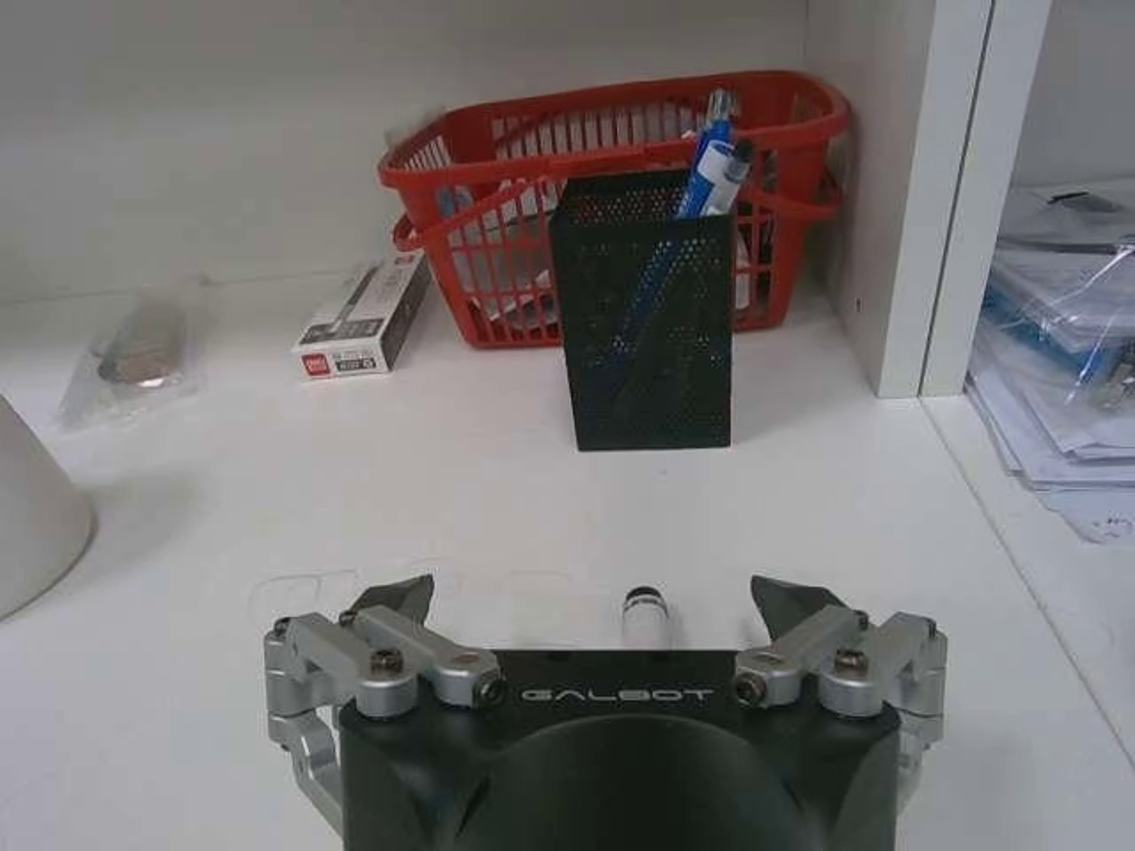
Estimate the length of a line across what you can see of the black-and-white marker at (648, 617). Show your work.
True size ≈ 1.7 cm
Edges: (621, 617), (671, 617)
Size in the image = 671 - 621 = 50 px
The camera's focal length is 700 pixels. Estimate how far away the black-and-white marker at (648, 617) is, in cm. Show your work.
Distance from the camera = focal length * true size / size in the image = 700 * 1.7 / 50 = 23.8 cm
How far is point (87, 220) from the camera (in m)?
0.584
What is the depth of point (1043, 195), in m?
0.457
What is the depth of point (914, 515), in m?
0.271
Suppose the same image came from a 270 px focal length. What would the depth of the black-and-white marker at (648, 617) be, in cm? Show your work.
Distance from the camera = focal length * true size / size in the image = 270 * 1.7 / 50 = 9.2 cm
